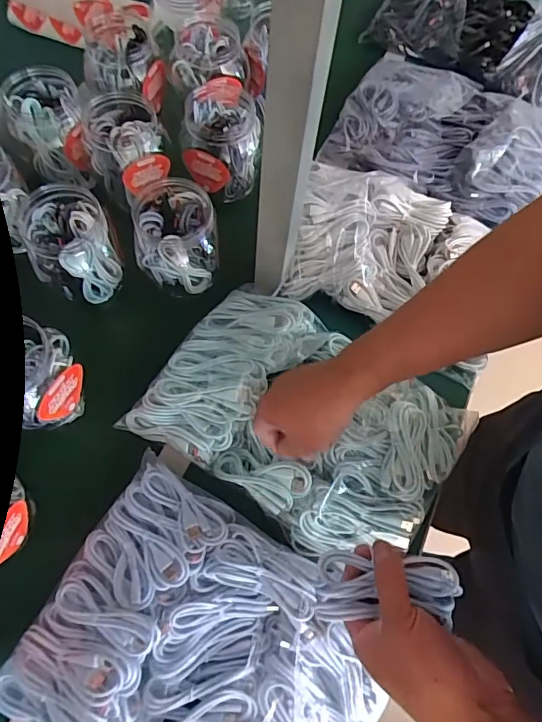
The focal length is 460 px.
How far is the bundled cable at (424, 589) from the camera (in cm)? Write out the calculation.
Edges: (317, 586), (462, 594)
Actual size ≈ 11.8 cm
Size in the image = √((462 − 317)² + (594 − 586)²) = 145 px
Depth = focal length × actual size ÷ size in the image = 460 × 11.8 ÷ 145 = 37.4 cm
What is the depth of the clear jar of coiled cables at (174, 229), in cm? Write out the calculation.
Edges: (175, 178), (175, 295)
Actual size ≈ 15.1 cm
Size in the image = 295 − 178 = 117 px
Depth = focal length × actual size ÷ size in the image = 460 × 15.1 ÷ 117 = 59.4 cm
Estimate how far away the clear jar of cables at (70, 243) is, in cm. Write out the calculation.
Edges: (50, 183), (90, 304)
Actual size ≈ 16.1 cm
Size in the image = √((90 − 50)² + (304 − 183)²) = 127 px
Depth = focal length × actual size ÷ size in the image = 460 × 16.1 ÷ 127 = 58.3 cm
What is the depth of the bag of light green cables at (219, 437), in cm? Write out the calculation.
Edges: (178, 346), (426, 513)
Actual size ≈ 35.8 cm
Size in the image = √((426 − 178)² + (513 − 346)²) = 299 px
Depth = focal length × actual size ÷ size in the image = 460 × 35.8 ÷ 299 = 55.1 cm
